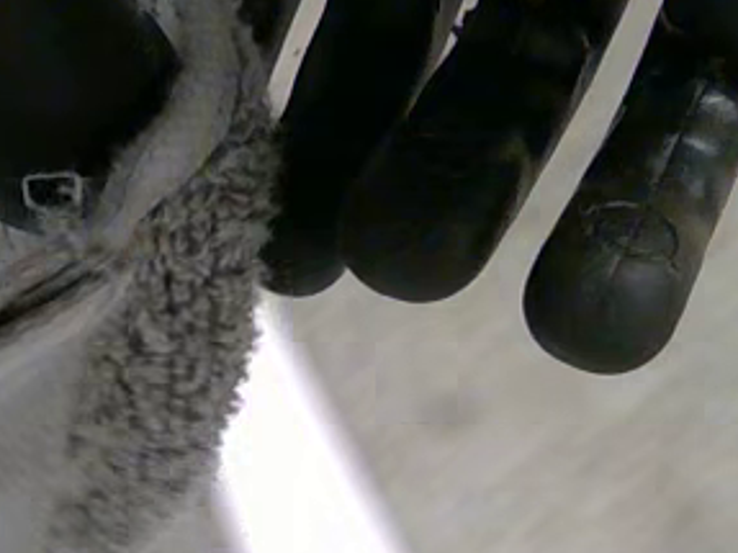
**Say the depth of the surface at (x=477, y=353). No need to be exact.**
roughly 61 cm

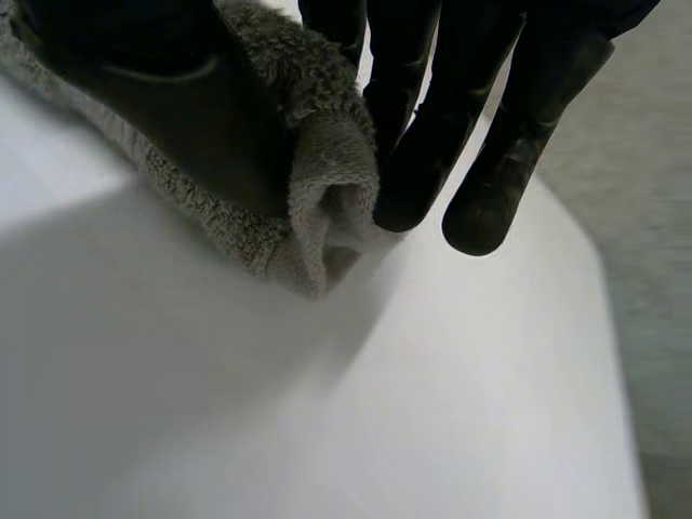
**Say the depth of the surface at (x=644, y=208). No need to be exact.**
roughly 54 cm

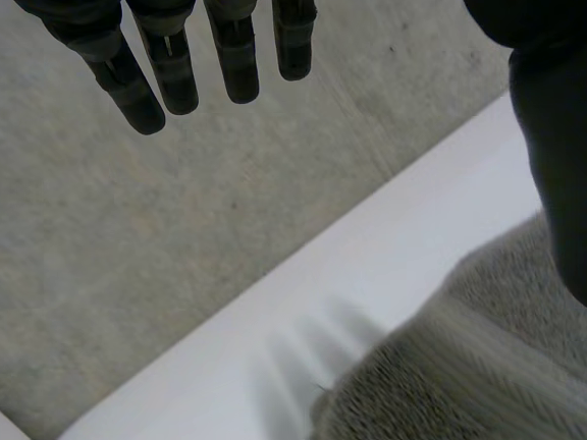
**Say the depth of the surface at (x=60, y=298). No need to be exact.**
roughly 48 cm

